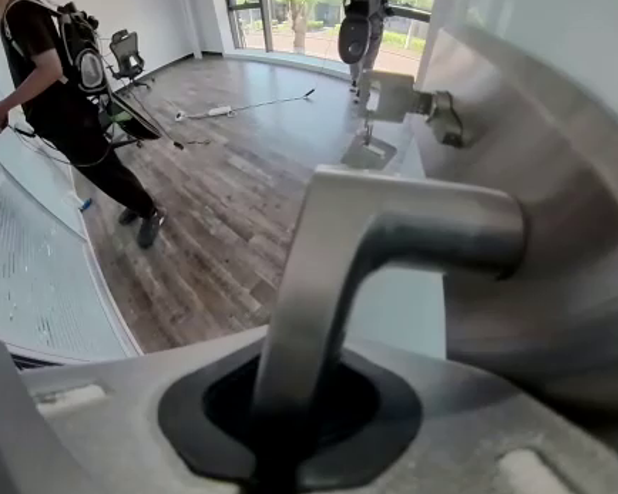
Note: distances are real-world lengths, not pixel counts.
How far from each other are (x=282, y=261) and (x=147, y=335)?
0.804 meters

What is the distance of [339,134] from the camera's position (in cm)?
162.8

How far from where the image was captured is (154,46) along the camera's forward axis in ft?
7.399

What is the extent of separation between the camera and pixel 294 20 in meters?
2.061

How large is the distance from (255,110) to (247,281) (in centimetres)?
170.2

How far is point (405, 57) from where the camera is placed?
1.742 meters

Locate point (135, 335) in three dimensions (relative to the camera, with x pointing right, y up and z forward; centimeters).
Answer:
(-87.1, -48.4, 90.6)

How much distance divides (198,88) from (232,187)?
6.627 ft

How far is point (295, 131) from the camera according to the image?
1646 mm

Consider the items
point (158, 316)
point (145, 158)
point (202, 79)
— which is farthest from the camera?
point (202, 79)

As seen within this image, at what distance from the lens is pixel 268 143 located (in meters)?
1.577

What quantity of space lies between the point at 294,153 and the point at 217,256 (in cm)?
94.4

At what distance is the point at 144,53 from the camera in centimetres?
222.1

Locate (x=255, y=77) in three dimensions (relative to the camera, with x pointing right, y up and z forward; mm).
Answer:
(-685, 2181, 2232)

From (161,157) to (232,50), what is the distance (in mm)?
3002

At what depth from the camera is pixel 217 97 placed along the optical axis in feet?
6.513

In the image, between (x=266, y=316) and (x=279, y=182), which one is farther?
(x=279, y=182)

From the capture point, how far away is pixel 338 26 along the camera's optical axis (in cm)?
189.4

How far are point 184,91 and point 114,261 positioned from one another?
239.8 cm

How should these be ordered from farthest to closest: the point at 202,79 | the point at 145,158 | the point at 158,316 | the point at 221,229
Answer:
1. the point at 202,79
2. the point at 145,158
3. the point at 221,229
4. the point at 158,316

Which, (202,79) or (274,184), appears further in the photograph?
(202,79)

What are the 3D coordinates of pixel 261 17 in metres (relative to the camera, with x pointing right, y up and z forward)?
(-0.696, 3.437, 2.141)

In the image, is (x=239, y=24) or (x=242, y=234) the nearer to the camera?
(x=242, y=234)
